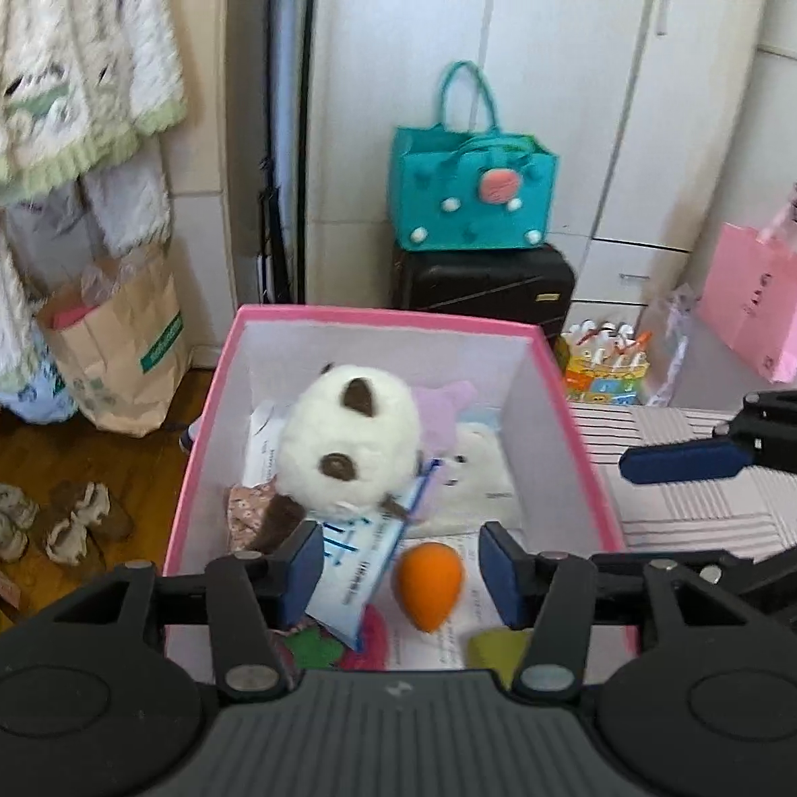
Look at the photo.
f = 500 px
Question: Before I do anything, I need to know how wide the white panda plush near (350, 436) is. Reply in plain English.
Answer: Width-wise, the white panda plush near (350, 436) comes in at 7 cm.

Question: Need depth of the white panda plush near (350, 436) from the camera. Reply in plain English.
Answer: Looking through the camera, the white panda plush near (350, 436) is about 23 cm away.

